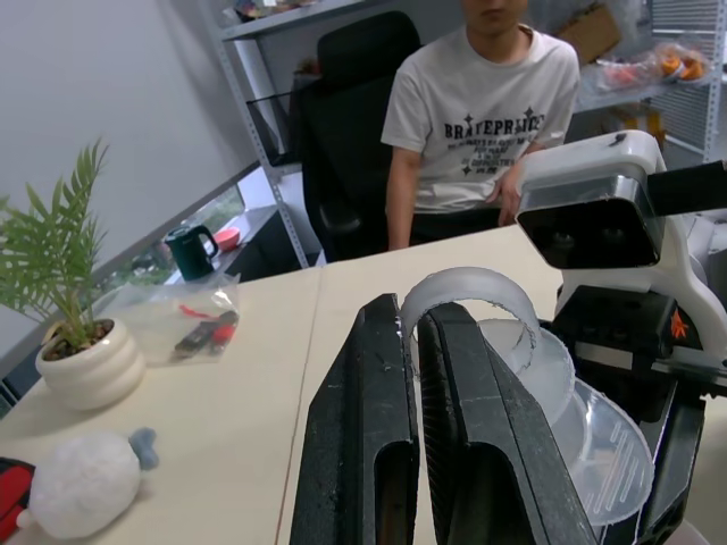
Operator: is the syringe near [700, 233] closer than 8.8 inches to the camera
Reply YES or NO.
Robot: I don't see any syringe in this image.
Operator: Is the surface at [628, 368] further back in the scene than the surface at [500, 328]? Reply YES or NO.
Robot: YES
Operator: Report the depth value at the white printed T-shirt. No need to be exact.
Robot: 42 inches
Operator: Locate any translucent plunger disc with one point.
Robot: [554, 372]
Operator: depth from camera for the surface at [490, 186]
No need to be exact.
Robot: 44 inches
